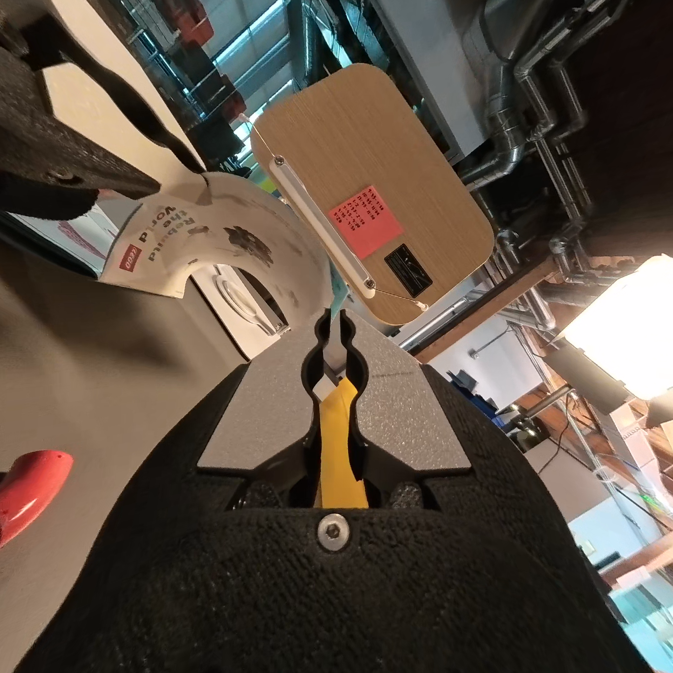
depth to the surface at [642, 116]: 190.9 centimetres
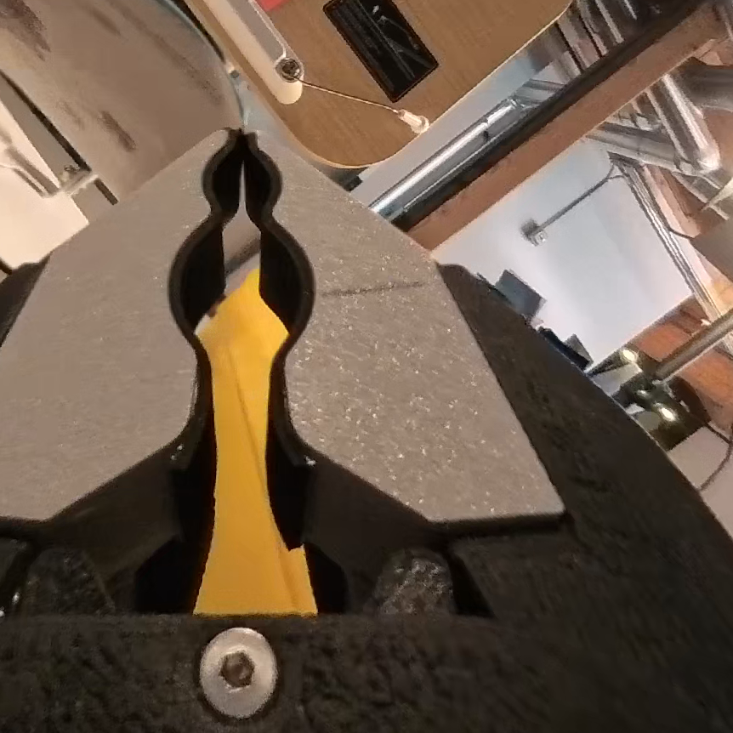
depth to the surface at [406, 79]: 38.3 centimetres
